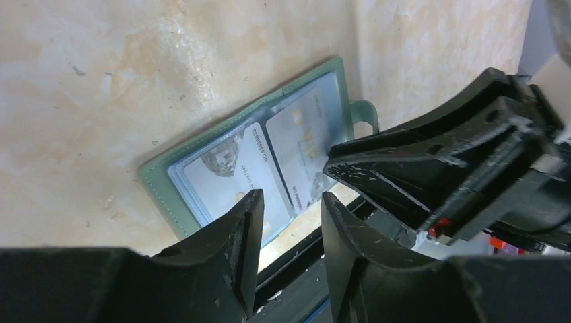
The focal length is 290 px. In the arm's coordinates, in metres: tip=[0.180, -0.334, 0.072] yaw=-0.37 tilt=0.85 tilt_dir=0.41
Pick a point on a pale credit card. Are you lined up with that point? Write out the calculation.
Pale credit card: at (298, 129)
Going straight down, the gripper lands at: (241, 173)
Error right in the image ≈ 0.047 m
Error up in the image ≈ 0.023 m
Image right, in the arm's axes = (cos(yaw), sin(yaw)) = (cos(-0.37), sin(-0.37)) = (0.932, -0.362)
Image up, in the arm's axes = (-sin(yaw), cos(yaw)) = (0.362, 0.932)
Move = error right × image right + error up × image up = 0.047 × (0.932, -0.362) + 0.023 × (0.362, 0.932) = (0.052, 0.004) m
Goal = tip + move = (0.180, -0.334) + (0.052, 0.004) = (0.232, -0.330) m
Distance to move = √(0.052² + 0.004²) = 0.052 m
Lined up (within 0.02 m)? 0.052 ≥ 0.02, so no
